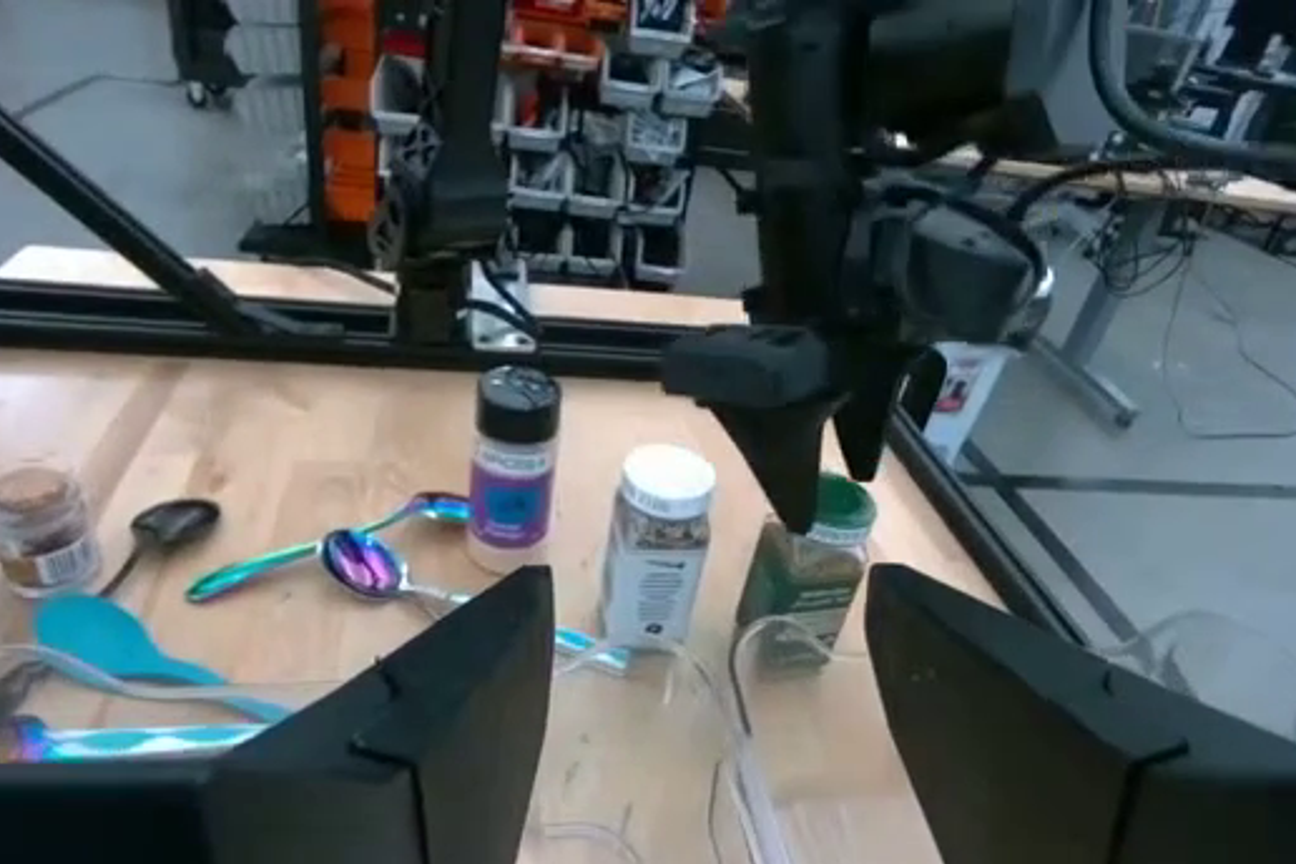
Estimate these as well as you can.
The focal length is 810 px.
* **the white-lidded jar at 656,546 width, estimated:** 48 millimeters
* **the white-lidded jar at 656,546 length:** 109 millimeters
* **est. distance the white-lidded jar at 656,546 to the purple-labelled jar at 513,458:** 91 millimeters
